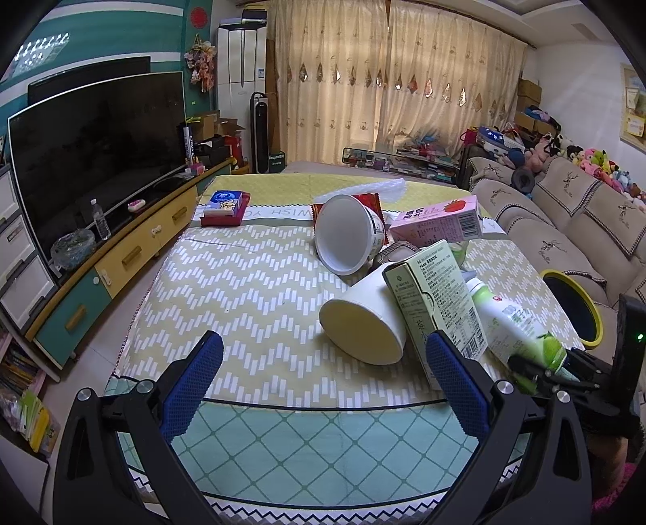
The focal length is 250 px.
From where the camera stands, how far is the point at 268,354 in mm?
218

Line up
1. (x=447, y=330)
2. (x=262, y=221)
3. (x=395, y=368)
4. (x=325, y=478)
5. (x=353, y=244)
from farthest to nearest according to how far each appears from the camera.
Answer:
1. (x=262, y=221)
2. (x=353, y=244)
3. (x=395, y=368)
4. (x=447, y=330)
5. (x=325, y=478)

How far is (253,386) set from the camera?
0.628ft

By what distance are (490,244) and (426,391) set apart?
0.336m

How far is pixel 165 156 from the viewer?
1.530 m

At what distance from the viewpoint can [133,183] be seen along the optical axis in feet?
4.249

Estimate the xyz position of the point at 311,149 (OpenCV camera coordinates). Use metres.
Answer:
(-0.117, -1.393, 2.747)

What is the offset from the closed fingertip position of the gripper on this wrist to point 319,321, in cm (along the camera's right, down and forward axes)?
(-0.1, 1.7, 9.9)

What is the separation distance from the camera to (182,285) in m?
0.275

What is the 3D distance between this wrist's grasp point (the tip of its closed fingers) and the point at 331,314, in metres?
0.083

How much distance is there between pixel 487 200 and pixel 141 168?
258.4 cm

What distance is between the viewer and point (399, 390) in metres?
0.193

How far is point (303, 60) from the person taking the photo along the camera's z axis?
207.7 centimetres

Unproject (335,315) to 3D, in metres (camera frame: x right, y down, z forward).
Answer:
(0.012, 0.042, 0.210)

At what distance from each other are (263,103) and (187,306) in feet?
7.851

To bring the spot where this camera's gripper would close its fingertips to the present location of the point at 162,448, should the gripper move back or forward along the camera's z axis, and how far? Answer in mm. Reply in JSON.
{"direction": "back", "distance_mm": 91}

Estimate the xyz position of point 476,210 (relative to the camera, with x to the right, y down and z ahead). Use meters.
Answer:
(0.181, -0.065, 0.245)

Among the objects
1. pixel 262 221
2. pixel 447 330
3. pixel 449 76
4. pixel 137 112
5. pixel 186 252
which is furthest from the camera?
pixel 449 76

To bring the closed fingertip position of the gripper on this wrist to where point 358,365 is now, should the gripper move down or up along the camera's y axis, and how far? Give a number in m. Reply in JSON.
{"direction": "down", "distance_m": 0.056}

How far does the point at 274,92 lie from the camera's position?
2.303m

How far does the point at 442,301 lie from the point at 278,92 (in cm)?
303.8

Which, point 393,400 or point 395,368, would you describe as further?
point 395,368

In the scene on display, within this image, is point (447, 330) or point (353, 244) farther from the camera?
point (353, 244)

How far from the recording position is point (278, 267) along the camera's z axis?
0.314 meters

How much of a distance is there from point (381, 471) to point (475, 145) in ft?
8.974

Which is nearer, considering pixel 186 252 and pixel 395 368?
pixel 395 368

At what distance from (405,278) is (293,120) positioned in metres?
2.948
